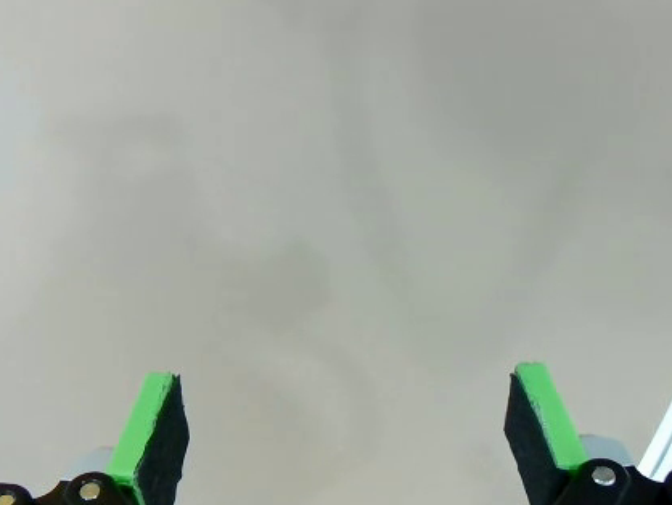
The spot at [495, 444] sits 320 millimeters from the camera.
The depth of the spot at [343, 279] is 326 millimeters.
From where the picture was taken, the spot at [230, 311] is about 323 millimeters away.
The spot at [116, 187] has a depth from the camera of 327 millimeters.
